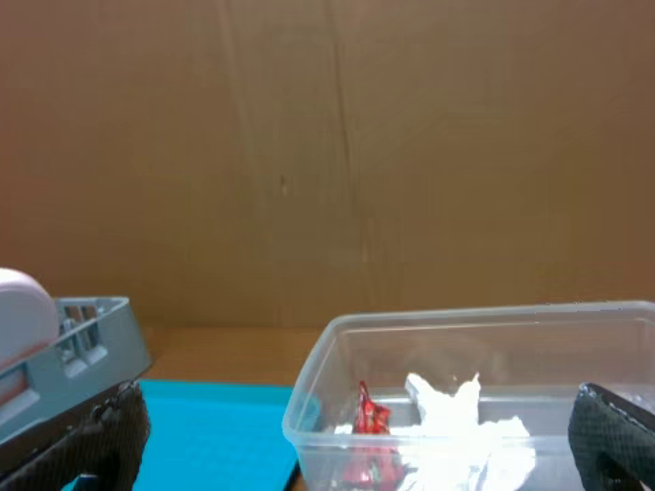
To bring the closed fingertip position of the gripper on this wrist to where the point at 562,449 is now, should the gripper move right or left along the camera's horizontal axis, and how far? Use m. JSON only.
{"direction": "right", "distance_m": 0.134}

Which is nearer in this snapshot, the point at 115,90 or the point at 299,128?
the point at 299,128

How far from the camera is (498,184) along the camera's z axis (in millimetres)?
559

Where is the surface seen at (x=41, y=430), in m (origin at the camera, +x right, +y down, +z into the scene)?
(-0.045, 0.029, 0.073)

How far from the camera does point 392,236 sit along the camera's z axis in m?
0.623

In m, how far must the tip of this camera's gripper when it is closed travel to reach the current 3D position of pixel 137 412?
0.046

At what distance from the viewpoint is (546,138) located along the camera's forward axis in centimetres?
52.6

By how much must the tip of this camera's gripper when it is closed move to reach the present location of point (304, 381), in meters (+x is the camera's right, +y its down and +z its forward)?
(-0.024, 0.076, 0.268)

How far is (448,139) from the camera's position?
22.00 inches

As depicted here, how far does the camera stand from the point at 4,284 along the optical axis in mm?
463

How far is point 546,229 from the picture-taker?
1.839 ft

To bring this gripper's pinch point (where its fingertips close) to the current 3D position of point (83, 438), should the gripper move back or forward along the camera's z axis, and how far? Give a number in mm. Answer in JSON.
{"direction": "back", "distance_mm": 18}

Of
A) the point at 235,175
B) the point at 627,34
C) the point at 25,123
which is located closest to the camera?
the point at 627,34

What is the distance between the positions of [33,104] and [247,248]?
41.1 cm

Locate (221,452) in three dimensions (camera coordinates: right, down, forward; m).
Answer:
(-0.105, 0.208, 0.451)

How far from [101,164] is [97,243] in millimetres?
142

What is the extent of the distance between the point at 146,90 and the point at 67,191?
24.2 centimetres

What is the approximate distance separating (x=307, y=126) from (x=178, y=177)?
0.226 meters

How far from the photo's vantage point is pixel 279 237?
26.53 inches

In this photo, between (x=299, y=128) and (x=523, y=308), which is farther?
(x=299, y=128)

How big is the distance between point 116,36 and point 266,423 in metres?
0.563

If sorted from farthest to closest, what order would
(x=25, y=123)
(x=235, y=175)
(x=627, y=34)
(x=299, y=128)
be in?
(x=25, y=123), (x=235, y=175), (x=299, y=128), (x=627, y=34)

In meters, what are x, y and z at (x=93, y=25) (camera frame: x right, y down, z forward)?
(-0.331, -0.313, 0.645)

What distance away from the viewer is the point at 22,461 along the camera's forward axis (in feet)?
0.212

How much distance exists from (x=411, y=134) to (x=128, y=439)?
53.5 cm

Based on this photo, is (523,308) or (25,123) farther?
(25,123)

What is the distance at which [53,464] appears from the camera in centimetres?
7.0
